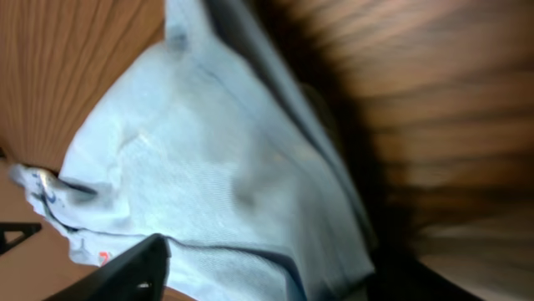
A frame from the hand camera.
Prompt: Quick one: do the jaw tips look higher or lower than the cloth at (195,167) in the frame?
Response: The jaw tips are lower in the frame.

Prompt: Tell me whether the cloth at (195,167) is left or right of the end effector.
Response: Should be left.

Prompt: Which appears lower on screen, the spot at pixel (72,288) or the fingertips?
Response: In the camera image, the spot at pixel (72,288) appears lower than the fingertips.

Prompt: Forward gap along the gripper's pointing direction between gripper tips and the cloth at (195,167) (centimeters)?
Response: Roughly 3.6 cm ahead of the tips.

